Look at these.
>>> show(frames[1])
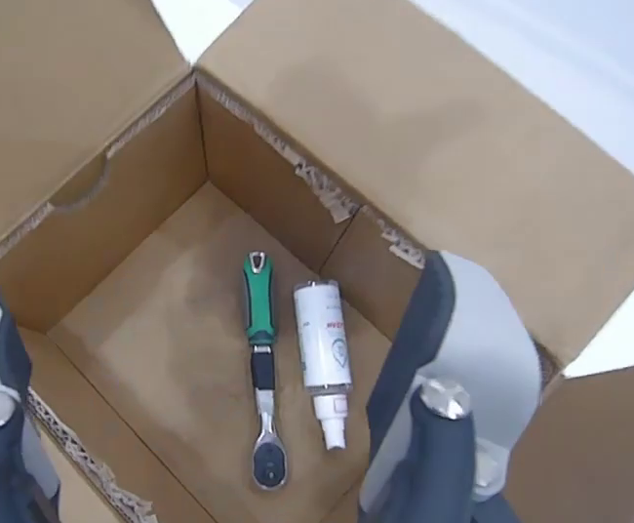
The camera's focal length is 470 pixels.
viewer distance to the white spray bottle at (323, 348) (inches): 15.5
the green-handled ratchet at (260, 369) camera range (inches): 15.7
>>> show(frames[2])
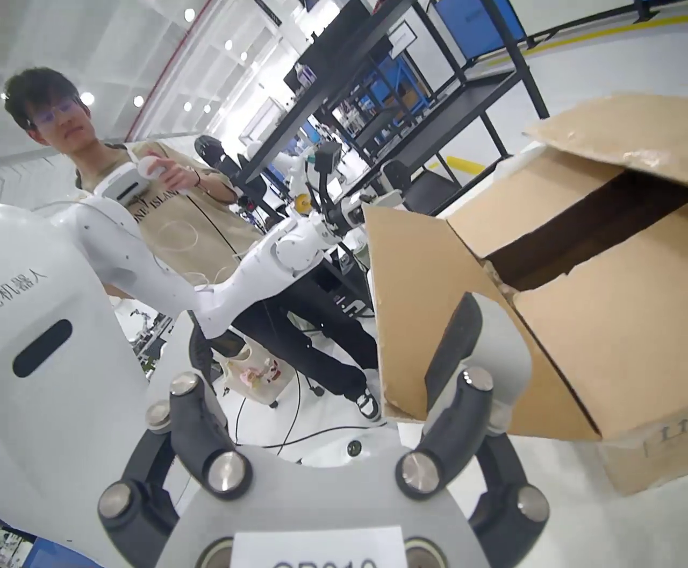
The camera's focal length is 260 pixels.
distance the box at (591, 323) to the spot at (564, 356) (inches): 1.2
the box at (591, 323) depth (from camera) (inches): 6.4
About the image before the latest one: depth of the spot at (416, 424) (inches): 3.3
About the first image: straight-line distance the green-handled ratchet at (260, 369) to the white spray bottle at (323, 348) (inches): 2.2
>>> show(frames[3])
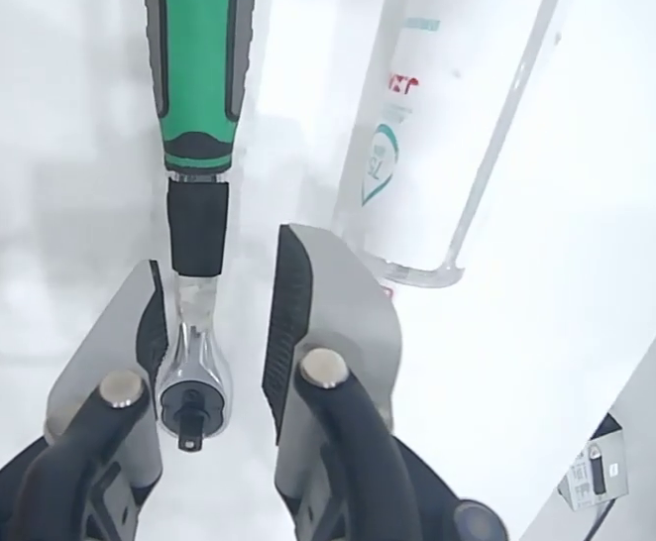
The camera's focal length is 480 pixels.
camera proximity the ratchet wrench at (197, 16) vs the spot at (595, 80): ratchet wrench at (197, 16)
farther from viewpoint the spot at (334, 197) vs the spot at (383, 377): spot at (334, 197)
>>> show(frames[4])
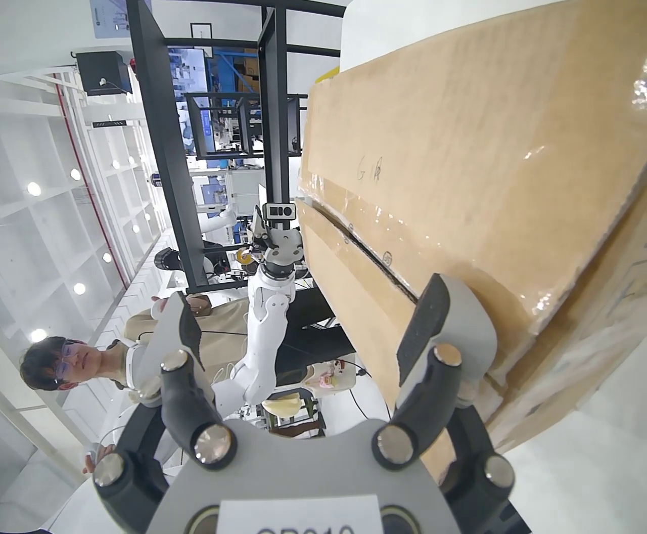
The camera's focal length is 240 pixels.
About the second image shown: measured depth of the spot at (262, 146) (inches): 27.9
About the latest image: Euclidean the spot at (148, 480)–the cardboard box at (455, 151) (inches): 6.1
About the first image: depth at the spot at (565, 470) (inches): 8.8
